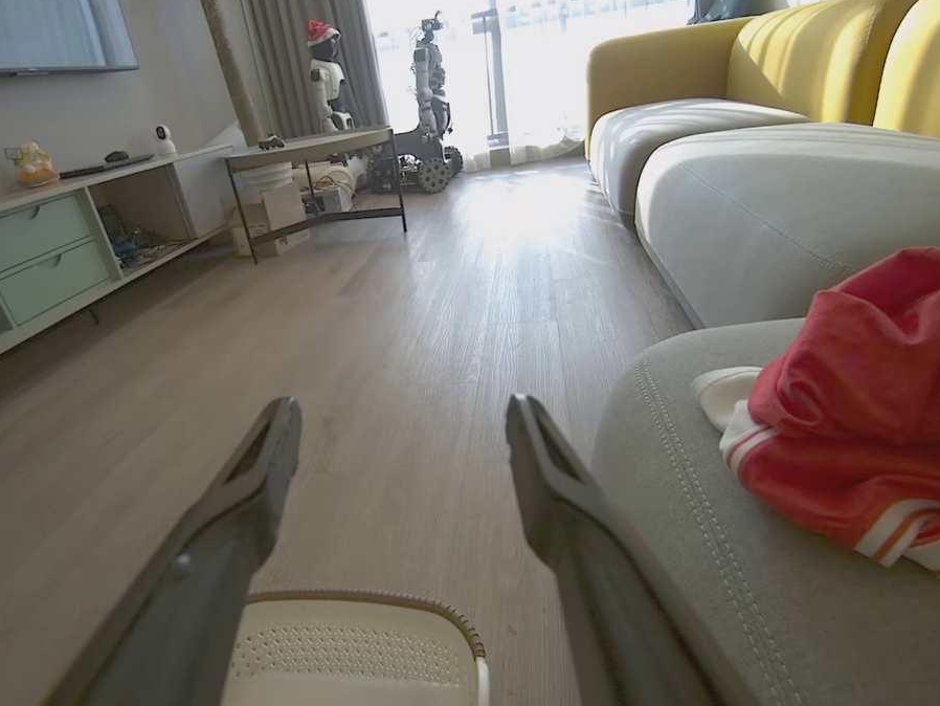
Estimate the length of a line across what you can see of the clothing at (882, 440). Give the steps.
Physical span ≈ 13.8 cm
Endpoints: (882, 261), (882, 563)
Apparent span = 563 - 261 = 302 px
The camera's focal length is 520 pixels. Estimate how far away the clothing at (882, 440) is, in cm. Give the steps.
Distance = focal length · physical span / apparent span = 520 · 13.8 / 302 = 23.8 cm
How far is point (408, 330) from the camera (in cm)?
143.0
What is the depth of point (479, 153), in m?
3.684
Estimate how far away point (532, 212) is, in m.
2.360
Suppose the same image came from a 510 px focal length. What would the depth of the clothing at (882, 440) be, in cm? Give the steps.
Distance = focal length · physical span / apparent span = 510 · 13.8 / 302 = 23.3 cm
